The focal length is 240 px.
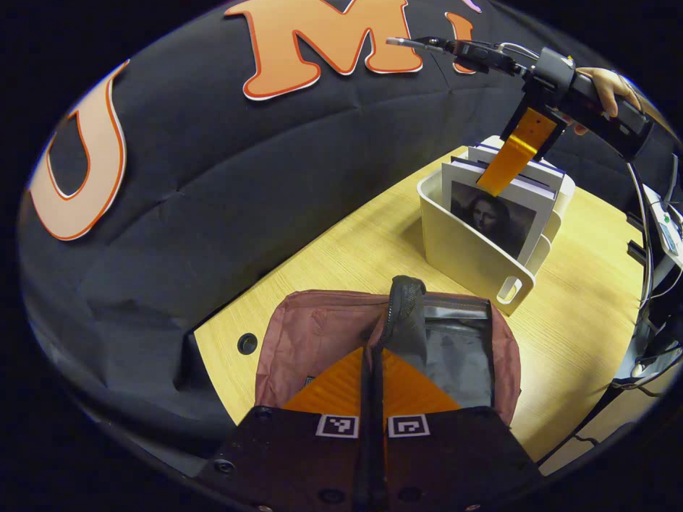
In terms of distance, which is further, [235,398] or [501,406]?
[235,398]

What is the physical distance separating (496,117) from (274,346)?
1.14m

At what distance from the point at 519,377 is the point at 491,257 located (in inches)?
8.54

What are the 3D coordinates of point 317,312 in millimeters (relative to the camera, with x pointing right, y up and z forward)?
(-39, -99, 346)

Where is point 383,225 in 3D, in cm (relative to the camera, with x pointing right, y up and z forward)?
(10.4, 8.5, 56.2)

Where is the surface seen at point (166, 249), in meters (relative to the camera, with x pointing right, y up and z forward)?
(-0.298, 0.013, 0.311)

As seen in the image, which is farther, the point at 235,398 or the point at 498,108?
the point at 498,108

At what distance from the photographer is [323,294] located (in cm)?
35.3

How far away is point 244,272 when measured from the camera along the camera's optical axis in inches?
18.72

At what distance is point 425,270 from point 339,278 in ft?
0.60

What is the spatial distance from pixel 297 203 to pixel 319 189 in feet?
0.18

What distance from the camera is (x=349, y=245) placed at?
0.55 metres

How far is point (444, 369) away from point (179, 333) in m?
0.58

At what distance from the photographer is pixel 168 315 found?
15.44 inches

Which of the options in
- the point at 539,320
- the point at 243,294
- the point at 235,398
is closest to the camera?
the point at 539,320

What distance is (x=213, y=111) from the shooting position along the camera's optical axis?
0.21 metres

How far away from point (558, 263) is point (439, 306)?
332mm

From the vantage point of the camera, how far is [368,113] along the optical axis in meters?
0.37

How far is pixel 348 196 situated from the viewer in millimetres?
530

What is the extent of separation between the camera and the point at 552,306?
0.29 m

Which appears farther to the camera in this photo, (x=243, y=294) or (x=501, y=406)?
(x=243, y=294)

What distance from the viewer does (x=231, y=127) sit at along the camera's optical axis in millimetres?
249

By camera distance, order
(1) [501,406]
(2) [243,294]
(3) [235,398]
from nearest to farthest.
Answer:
(1) [501,406] < (3) [235,398] < (2) [243,294]
